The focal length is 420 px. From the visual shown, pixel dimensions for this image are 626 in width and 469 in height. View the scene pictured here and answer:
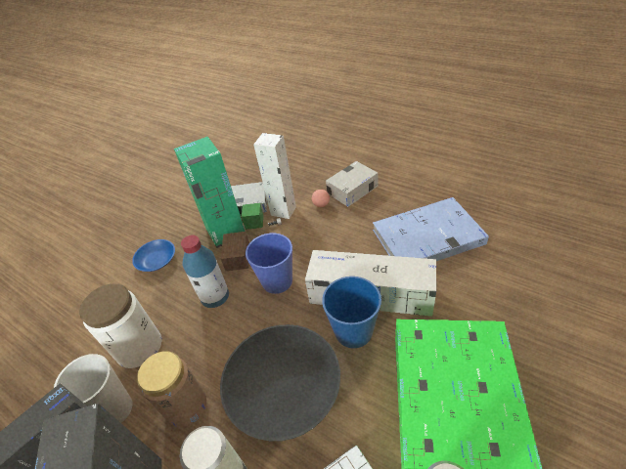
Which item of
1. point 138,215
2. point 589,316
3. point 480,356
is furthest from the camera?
point 138,215

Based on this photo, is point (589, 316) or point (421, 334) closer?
point (421, 334)

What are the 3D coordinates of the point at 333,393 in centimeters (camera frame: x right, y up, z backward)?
(2.9, -23.1, -61.0)

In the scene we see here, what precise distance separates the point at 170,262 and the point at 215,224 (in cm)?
12.9

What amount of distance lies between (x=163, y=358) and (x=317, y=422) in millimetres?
228

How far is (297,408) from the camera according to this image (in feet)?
2.053

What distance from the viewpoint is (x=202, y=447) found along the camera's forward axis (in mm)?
475

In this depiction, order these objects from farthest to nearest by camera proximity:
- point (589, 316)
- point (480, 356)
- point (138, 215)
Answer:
point (138, 215) → point (589, 316) → point (480, 356)

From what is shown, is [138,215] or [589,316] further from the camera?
[138,215]

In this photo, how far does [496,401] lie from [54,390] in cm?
55.4

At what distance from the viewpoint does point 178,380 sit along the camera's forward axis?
0.562 metres

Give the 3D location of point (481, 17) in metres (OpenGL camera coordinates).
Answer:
(0.647, 0.834, -1.609)

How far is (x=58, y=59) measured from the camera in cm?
177.8

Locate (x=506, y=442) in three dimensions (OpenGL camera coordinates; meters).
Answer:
(0.236, -0.254, -0.513)

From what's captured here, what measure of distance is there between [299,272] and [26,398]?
502mm

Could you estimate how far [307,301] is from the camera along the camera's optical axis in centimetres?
76.6

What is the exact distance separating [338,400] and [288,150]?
681mm

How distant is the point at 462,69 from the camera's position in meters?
1.327

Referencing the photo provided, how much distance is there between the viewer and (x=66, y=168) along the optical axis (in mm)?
1168

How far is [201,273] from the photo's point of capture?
0.708 meters

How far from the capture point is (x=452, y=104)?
119.0 centimetres

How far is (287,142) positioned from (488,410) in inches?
32.46
